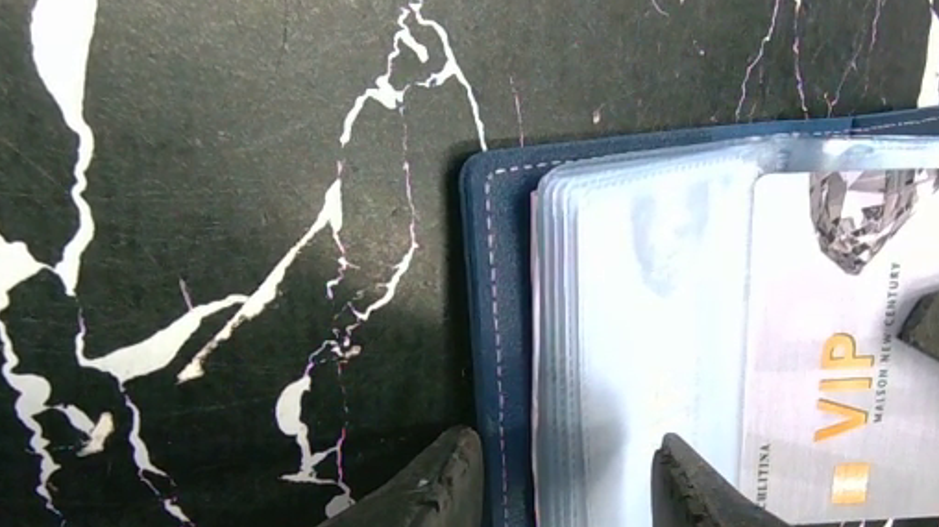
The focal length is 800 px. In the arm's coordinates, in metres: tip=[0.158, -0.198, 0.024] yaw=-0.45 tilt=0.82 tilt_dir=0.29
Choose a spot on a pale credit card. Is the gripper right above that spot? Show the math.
Pale credit card: pixel (869, 237)
Spot straight below the gripper: (562, 443)
Offset right in the image ≈ 0.072 m
Offset up in the image ≈ 0.032 m
Image right, in the arm's axes = (cos(yaw), sin(yaw)) = (cos(-0.45), sin(-0.45)) = (0.900, -0.435)
Image up, in the arm's axes = (-sin(yaw), cos(yaw)) = (0.435, 0.900)
Move = offset right × image right + offset up × image up = 0.072 × (0.900, -0.435) + 0.032 × (0.435, 0.900) = (0.079, -0.003) m
New position = tip + move = (0.158, -0.198) + (0.079, -0.003) = (0.237, -0.201) m
Length of the move = √(0.079² + (-0.003)²) = 0.079 m
Lined up (within 0.02 m)? 0.079 ≥ 0.02, so no
